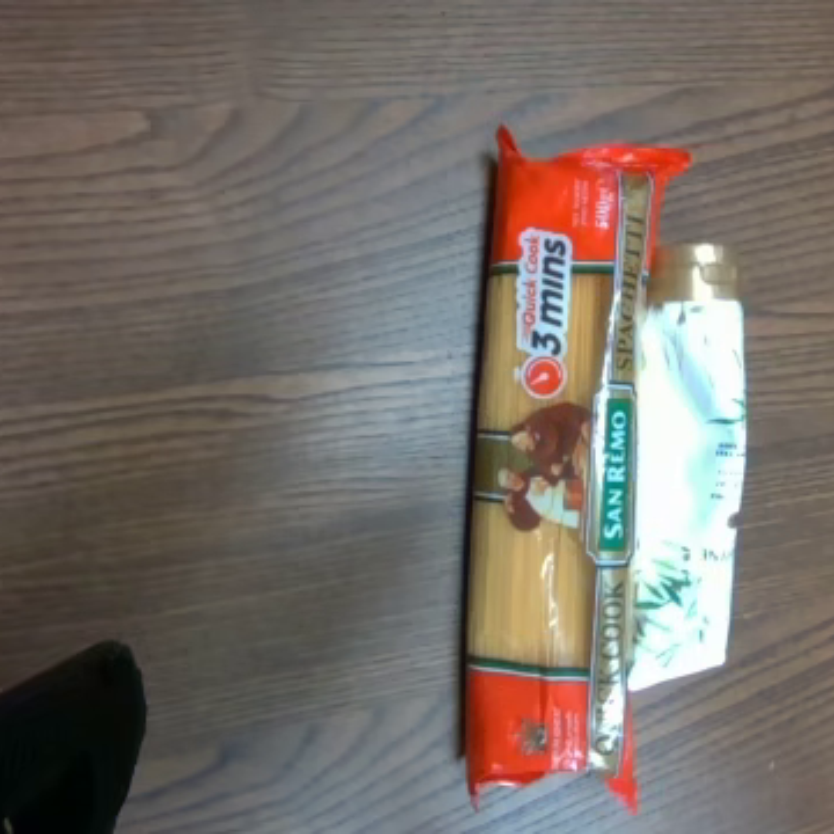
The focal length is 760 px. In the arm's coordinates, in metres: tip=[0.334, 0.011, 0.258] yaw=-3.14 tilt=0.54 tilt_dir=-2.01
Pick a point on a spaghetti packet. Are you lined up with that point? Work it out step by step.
Spaghetti packet: at (580, 198)
Spot straight below the gripper: (382, 502)
Error right in the picture ≈ 0.081 m
Error up in the picture ≈ 0.138 m
Picture right, in the arm's axes = (cos(yaw), sin(yaw)) = (cos(-3.14), sin(-3.14)) = (-1.000, -0.002)
Picture up, in the arm's axes = (-sin(yaw), cos(yaw)) = (0.002, -1.000)
Move = error right * picture right + error up * picture up = 0.081 * (-1.000, -0.002) + 0.138 * (0.002, -1.000) = (-0.081, -0.138) m
New position = tip + move = (0.334, 0.011) + (-0.081, -0.138) = (0.253, -0.127) m
Distance to move = sqrt((-0.081)^2 + (-0.138)^2) = 0.160 m
Lined up (within 0.02 m)? 0.160 >= 0.02, so no
